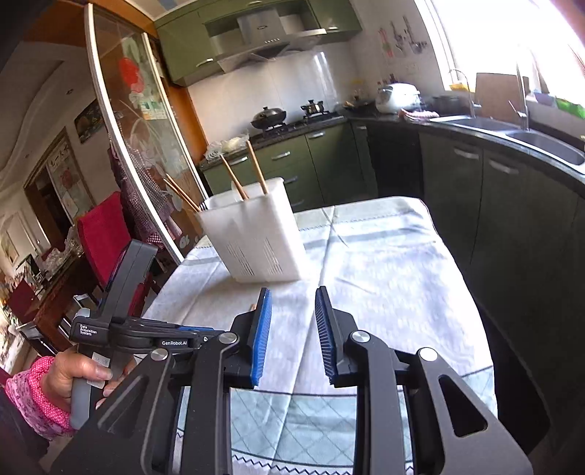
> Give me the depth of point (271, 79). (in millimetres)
Roughly 1790 millimetres.
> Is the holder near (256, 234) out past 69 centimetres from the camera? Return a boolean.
False
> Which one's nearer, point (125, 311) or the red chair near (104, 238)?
It looks like point (125, 311) is nearer.
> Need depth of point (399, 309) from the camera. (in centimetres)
25.9 centimetres.
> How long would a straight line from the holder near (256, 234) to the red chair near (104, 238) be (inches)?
approx 39.4 inches
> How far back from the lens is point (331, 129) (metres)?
Point (331, 129) sits about 1.619 metres away.
